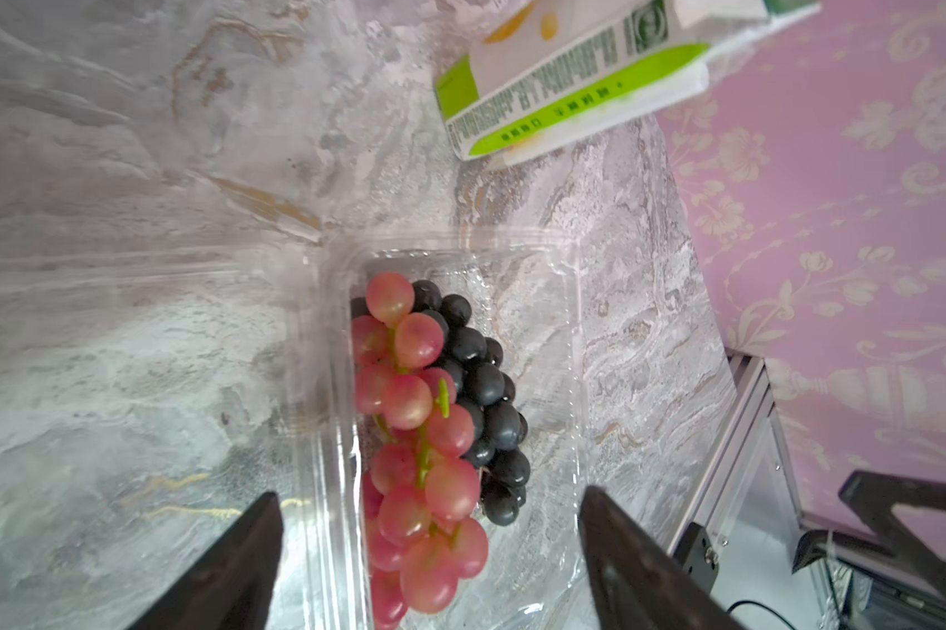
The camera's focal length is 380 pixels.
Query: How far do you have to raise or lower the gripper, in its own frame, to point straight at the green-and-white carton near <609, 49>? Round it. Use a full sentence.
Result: The up/down offset of the green-and-white carton near <609, 49> from the tool axis, in the gripper frame, is 10 centimetres up.
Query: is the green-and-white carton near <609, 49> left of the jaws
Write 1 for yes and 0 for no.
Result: 0
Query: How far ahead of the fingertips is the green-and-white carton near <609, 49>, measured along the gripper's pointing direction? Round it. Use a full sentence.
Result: Moving straight along its axis, the tool tip reaches the level of the green-and-white carton near <609, 49> after 9 centimetres.
